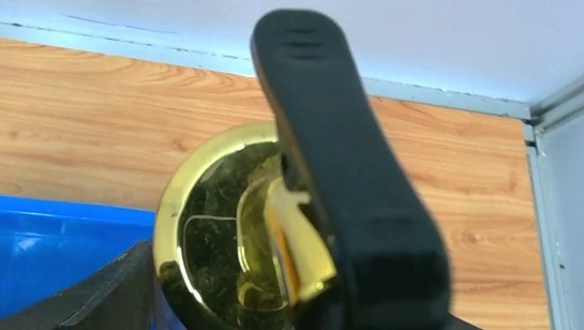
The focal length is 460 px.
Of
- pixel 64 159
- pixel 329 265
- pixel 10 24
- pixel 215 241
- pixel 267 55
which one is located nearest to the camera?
pixel 329 265

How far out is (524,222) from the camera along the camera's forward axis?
522 millimetres

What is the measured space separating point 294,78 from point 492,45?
0.474m

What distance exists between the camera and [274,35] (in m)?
0.091

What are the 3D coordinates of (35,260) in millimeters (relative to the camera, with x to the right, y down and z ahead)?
(-214, 80, 367)

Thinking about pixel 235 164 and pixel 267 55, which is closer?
pixel 267 55

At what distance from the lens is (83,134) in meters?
0.422

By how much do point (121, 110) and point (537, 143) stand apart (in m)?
0.500

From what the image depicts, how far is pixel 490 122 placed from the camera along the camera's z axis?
0.557 metres

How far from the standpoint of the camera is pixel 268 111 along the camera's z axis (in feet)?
1.579

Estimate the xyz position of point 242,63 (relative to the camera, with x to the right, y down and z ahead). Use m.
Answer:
(-0.054, -0.109, 0.505)

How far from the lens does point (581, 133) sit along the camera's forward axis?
0.566 meters

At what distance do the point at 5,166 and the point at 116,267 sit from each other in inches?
13.77

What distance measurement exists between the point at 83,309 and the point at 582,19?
51.5 cm

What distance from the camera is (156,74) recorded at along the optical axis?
0.463 meters

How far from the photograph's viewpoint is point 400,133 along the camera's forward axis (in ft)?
1.700

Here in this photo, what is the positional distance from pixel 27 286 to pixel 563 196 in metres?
0.598

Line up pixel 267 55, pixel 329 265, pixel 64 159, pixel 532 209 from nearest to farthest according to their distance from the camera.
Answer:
1. pixel 329 265
2. pixel 267 55
3. pixel 64 159
4. pixel 532 209

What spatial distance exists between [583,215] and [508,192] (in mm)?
103

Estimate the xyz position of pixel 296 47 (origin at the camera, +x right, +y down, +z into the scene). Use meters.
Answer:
(0.001, -0.022, 0.089)

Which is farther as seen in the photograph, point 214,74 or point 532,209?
point 532,209

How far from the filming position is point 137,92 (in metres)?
0.451

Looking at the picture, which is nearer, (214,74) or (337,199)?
(337,199)
